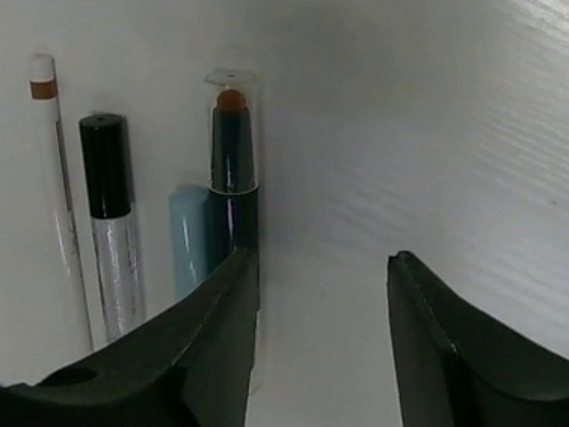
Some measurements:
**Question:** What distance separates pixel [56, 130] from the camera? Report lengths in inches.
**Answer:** 8

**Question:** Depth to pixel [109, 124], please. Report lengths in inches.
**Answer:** 8

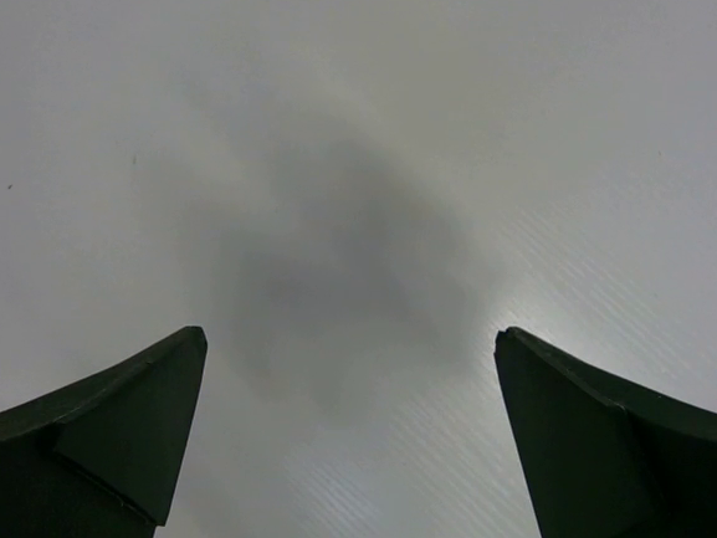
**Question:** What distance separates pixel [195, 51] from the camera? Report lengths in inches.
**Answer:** 12

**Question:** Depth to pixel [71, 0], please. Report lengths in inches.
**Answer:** 13

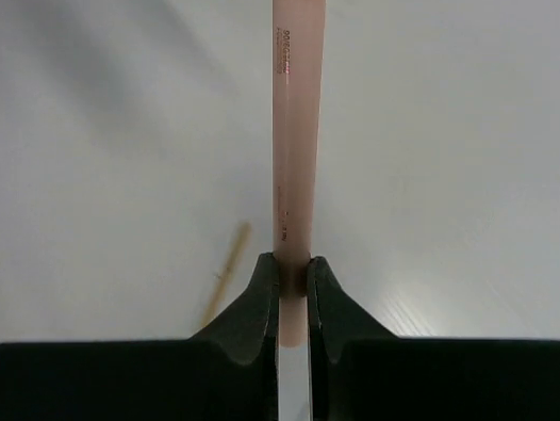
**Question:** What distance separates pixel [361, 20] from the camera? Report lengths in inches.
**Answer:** 15

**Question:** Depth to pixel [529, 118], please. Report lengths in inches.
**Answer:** 13

